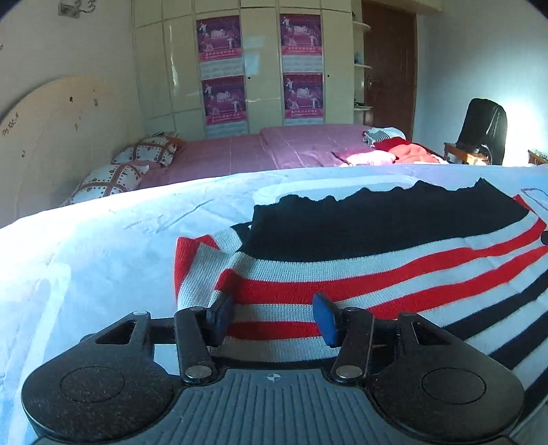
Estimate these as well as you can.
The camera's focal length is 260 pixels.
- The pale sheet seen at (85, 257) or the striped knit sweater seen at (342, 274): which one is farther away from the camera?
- The pale sheet is deeper.
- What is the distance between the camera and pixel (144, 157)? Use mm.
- Approximately 1358 millimeters.
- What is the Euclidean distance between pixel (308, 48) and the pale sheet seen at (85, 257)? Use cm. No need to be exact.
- 251 centimeters or so.
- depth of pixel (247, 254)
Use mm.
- 193 millimeters, roughly.
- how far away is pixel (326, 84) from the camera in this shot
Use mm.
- About 2134 millimeters.
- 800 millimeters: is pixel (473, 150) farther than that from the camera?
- yep
